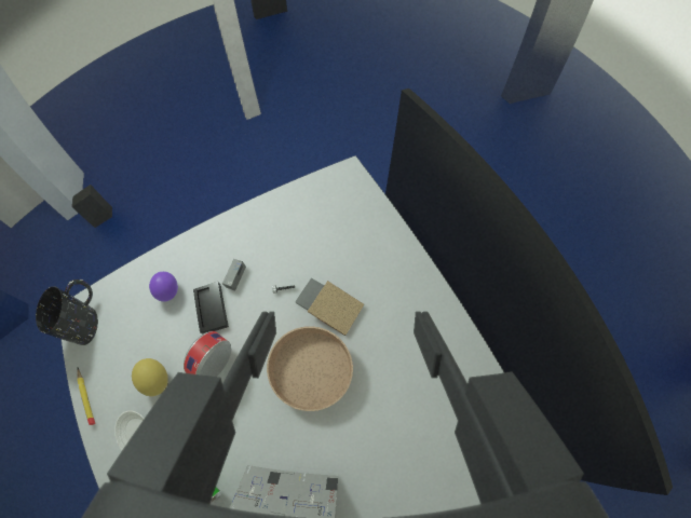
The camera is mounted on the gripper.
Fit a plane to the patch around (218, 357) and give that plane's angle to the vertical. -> 0 degrees.
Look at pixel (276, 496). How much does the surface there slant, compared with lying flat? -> 57 degrees.
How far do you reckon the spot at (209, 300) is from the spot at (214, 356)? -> 5in.
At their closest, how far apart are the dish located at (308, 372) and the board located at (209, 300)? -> 4in.
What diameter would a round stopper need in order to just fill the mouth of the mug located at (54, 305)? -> 4in.
